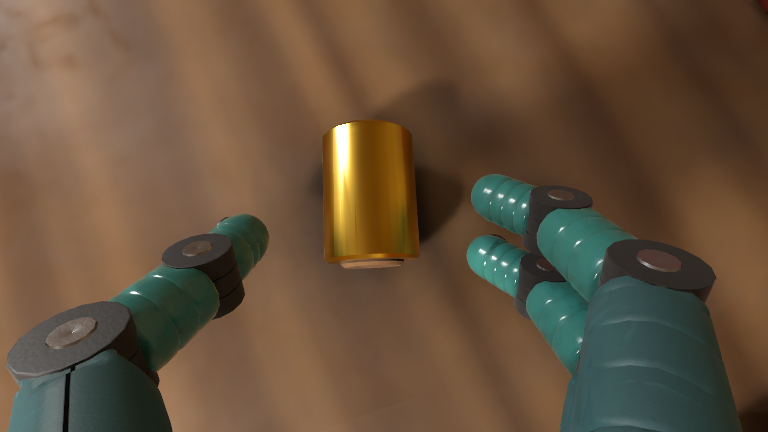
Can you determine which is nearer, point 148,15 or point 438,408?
point 438,408

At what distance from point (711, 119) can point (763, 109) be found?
0.03 meters

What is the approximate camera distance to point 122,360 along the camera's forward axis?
68 millimetres

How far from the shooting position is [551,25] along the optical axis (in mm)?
177

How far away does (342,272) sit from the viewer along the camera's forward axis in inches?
6.08

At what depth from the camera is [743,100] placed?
0.556 ft

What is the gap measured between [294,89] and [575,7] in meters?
0.14

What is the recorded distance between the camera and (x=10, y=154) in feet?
0.54

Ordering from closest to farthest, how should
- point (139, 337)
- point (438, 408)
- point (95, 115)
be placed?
point (139, 337), point (438, 408), point (95, 115)

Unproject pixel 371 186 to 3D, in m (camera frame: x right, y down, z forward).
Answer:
(-0.004, -0.010, 0.124)

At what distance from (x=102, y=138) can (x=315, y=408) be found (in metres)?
0.15

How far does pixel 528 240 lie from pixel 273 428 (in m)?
0.12

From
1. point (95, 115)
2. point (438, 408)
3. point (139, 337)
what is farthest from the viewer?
point (95, 115)

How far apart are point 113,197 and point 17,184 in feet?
0.14

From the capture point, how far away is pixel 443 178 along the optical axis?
6.39 inches

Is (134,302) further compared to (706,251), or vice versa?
(706,251)

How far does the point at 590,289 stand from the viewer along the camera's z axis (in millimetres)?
79

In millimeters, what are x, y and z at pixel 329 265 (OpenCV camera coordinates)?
(-23, 21, 155)

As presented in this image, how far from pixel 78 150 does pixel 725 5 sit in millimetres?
313

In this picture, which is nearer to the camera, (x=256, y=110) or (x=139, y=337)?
(x=139, y=337)

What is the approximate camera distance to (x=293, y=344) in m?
0.15

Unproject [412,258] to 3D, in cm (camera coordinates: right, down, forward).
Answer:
(1.0, 1.5, 13.3)

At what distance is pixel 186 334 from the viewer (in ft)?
0.29
